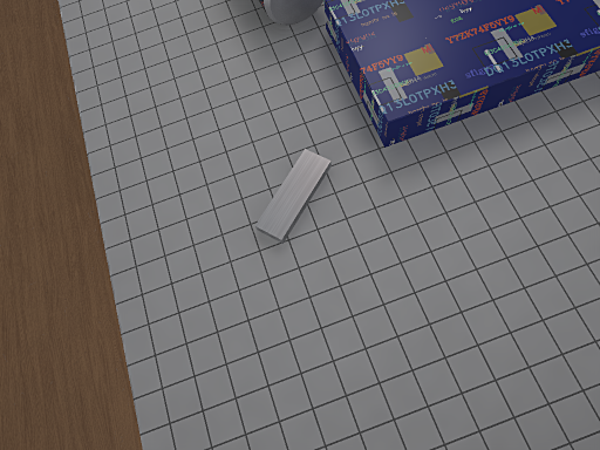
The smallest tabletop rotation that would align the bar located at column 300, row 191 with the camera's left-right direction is 59°.
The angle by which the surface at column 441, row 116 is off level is 90°.
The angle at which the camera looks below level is 67°.
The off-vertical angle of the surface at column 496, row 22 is 90°.
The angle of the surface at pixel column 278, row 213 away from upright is 90°.
